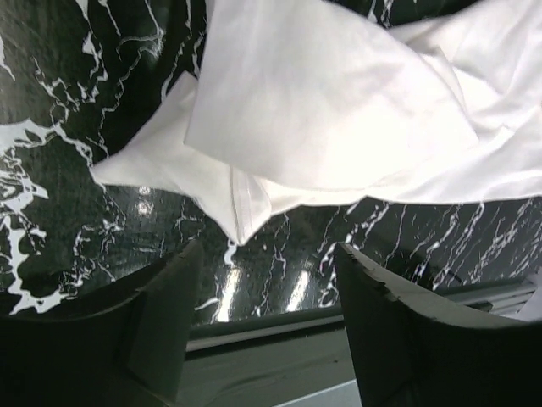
The z-distance from the camera to the metal rail located at 279,327 is 13.6 inches.
The z-distance from the camera to the point at 149,384 is 3.4 inches.
The z-distance from the camera to the white t-shirt located at 339,102 is 7.1 inches.
The z-distance from the camera to the point at 374,347 is 3.7 inches.
The z-distance from the camera to the point at 140,275 is 3.9 inches.
